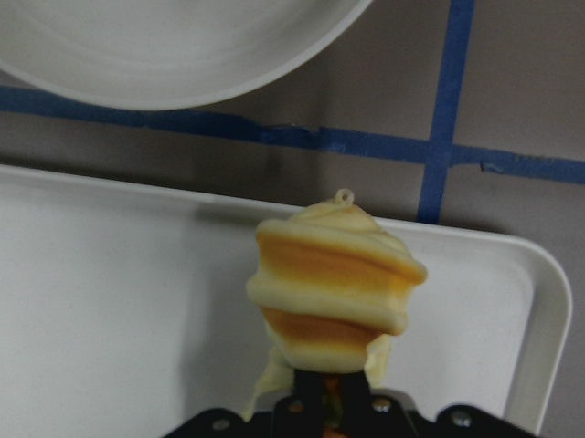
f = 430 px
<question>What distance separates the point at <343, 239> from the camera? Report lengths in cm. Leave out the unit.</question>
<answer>13.0</answer>
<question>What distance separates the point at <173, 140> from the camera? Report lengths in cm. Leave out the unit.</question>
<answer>17.6</answer>
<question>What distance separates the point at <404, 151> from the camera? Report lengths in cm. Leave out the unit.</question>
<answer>17.8</answer>
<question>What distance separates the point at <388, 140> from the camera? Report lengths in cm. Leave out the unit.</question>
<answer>17.7</answer>
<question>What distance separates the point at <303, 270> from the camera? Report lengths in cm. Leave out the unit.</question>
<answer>13.1</answer>
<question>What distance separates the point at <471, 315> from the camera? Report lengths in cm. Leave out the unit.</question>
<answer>19.0</answer>
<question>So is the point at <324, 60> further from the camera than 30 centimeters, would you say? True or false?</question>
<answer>false</answer>
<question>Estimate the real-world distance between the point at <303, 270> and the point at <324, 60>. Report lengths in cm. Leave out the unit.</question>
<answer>9.0</answer>
